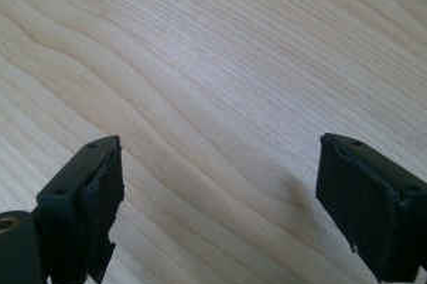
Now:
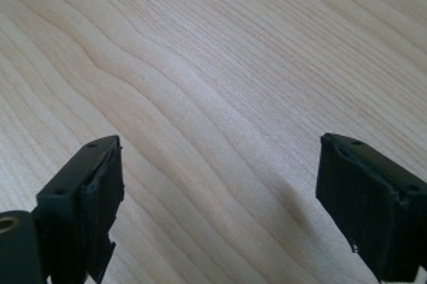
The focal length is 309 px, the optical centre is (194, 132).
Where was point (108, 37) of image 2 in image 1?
[43, 13]
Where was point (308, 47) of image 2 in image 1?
out of view
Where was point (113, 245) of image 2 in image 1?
on the gripper
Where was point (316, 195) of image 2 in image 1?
on the gripper
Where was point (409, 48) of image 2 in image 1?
out of view
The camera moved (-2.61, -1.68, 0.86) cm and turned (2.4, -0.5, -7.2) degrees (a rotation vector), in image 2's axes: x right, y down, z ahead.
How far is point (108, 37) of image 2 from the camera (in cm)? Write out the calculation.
In image 1: (43, 13)
Lens distortion: small
Corrected for the turn = (43, 13) rotated by (-2.4, 0.5, 7.2) degrees = (64, 11)
Disparity in x = 64 - 108 = -44 px
Pixels from centre = 64 - 194 = -130 px
Depth = (focal length × move right - pixels from centre × move ahead) / disparity = (309 × (-2.61) - (-130) × 0.86) / (-44) = (-806.49 - (-111.8)) / (-44) = -694.69 / (-44) = 15.8 cm
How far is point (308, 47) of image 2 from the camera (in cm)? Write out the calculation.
In image 1: out of view, so can't triangulate
Depth ≈ 14.6 cm
